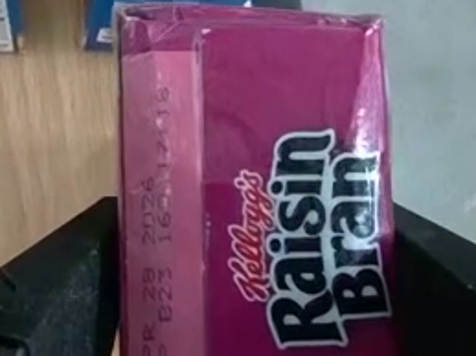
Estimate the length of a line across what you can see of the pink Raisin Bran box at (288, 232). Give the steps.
Physical size ≈ 3.9 cm
Edges: (124, 234), (392, 231)
Size in the image = √((392 - 124)² + (234 - 231)²) = 268 px
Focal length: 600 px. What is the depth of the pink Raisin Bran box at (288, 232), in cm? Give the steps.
Distance = focal length · physical size / size in the image = 600 · 3.9 / 268 = 8.7 cm
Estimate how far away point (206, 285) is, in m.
0.083
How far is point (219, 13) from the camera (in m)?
0.091
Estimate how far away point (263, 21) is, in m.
0.092
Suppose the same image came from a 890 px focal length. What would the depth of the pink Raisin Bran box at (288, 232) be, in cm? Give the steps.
Distance = focal length · physical size / size in the image = 890 · 3.9 / 268 = 13.0 cm
